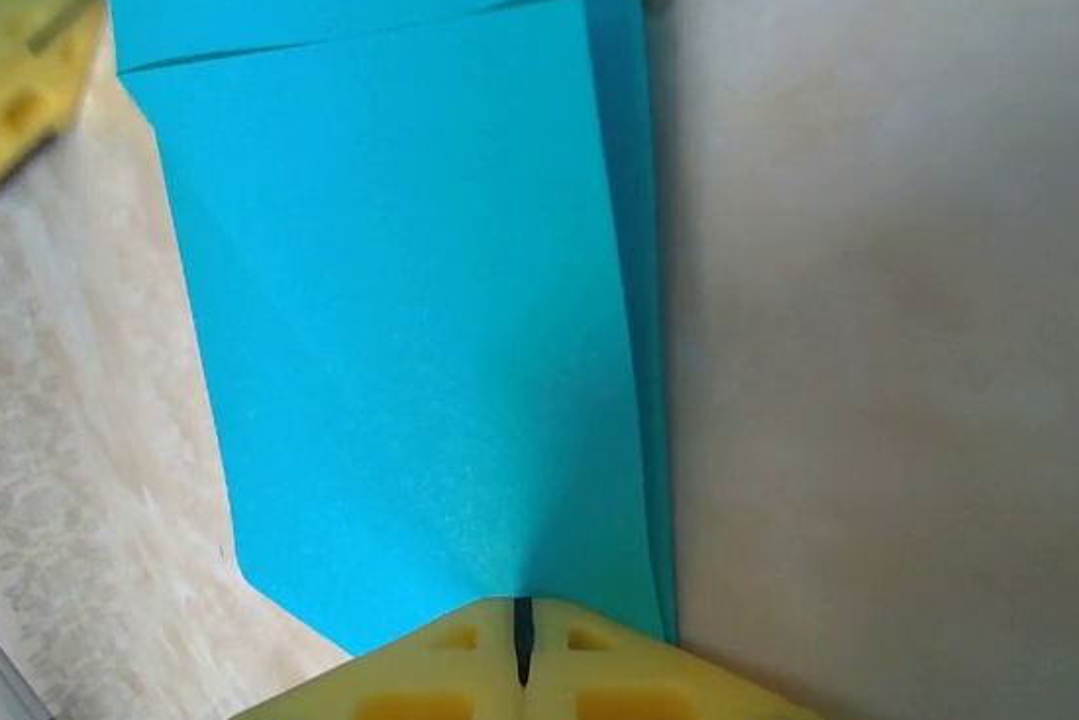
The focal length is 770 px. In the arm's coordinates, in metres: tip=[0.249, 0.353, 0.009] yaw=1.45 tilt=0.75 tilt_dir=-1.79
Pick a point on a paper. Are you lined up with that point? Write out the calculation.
Paper: pixel (391, 85)
Spot straight below the gripper: (543, 629)
Gap right in the picture ~ -0.019 m
Gap up in the picture ~ 0.063 m
Picture right, in the arm's axes = (cos(yaw), sin(yaw)) = (cos(1.45), sin(1.45)) = (0.121, 0.993)
Picture up, in the arm's axes = (-sin(yaw), cos(yaw)) = (-0.993, 0.121)
Move = gap right * picture right + gap up * picture up = -0.019 * (0.121, 0.993) + 0.063 * (-0.993, 0.121) = (-0.065, -0.011) m
Goal = tip + move = (0.249, 0.353) + (-0.065, -0.011) = (0.184, 0.342) m
Distance to move = sqrt((-0.065)**2 + (-0.011)**2) = 0.066 m
Lined up (within 0.02 m)? 0.066 >= 0.02, so no
